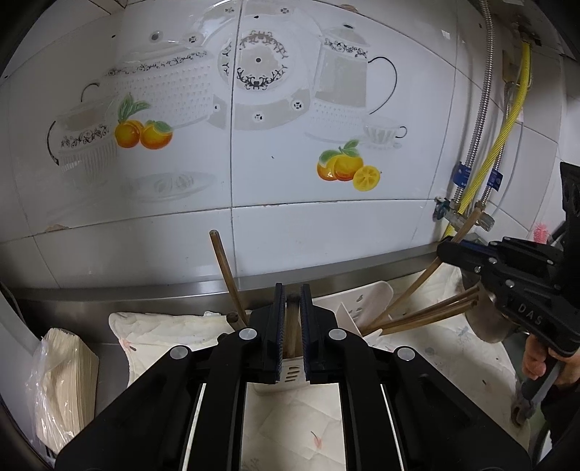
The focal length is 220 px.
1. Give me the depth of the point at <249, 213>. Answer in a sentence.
The scene depth at the point at <249, 213> is 10.2 in.
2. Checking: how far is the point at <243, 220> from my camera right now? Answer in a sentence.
The picture puts the point at <243, 220> at a depth of 10.3 in.
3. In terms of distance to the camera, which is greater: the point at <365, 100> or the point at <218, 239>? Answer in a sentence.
Of the pair the point at <365, 100> and the point at <218, 239>, the one farther out is the point at <365, 100>.
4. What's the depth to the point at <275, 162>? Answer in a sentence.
The camera is separated from the point at <275, 162> by 9.2 in.
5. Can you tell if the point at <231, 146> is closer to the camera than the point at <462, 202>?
Yes
